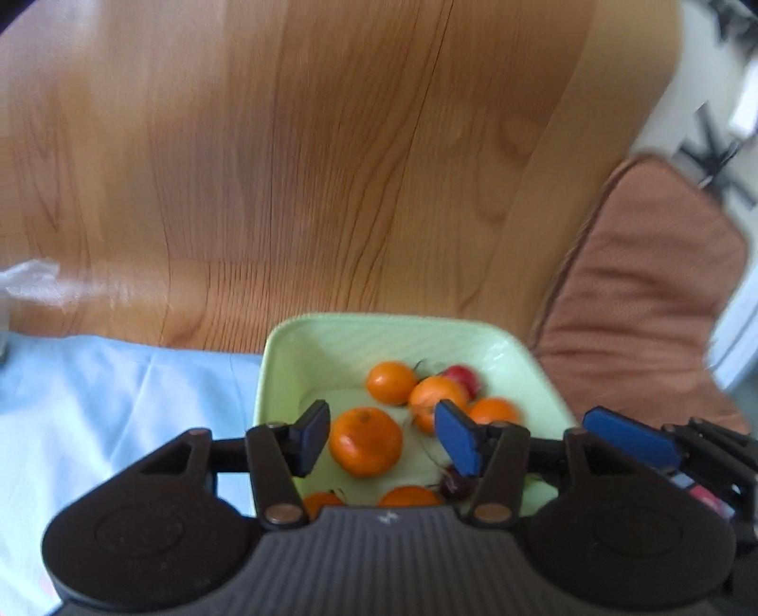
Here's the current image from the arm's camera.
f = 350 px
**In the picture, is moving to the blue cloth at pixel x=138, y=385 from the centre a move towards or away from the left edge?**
towards

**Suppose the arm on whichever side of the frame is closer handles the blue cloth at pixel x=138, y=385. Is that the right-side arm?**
no

